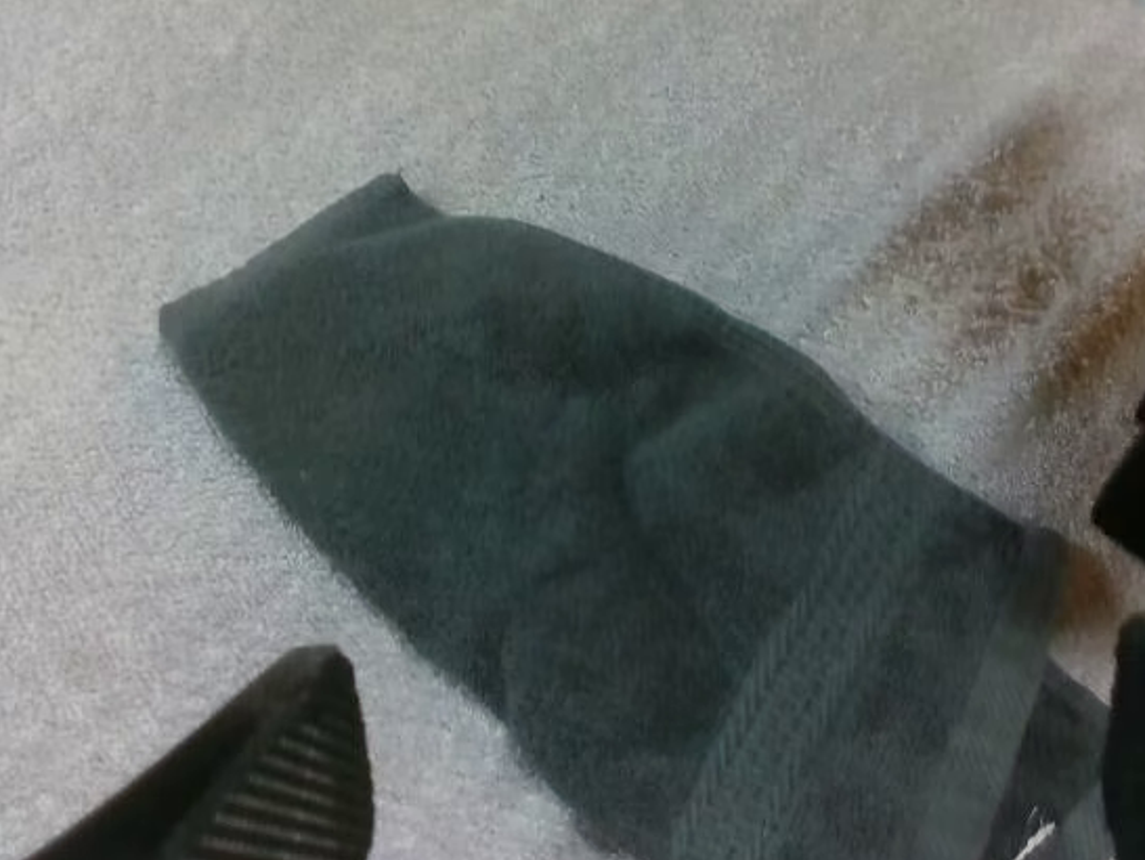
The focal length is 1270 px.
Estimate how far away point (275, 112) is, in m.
0.45
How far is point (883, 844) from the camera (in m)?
0.34
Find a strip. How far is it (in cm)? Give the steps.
Pixel: (611, 554)
Opposite edges: (237, 269), (996, 811)
Size in the image = √((996 - 237)² + (811 - 269)²) = 933 px
Physical size ≈ 28.5 cm
Depth = focal length × physical size / size in the image = 1270 × 28.5 / 933 = 38.8 cm
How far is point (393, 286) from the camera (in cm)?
41.6
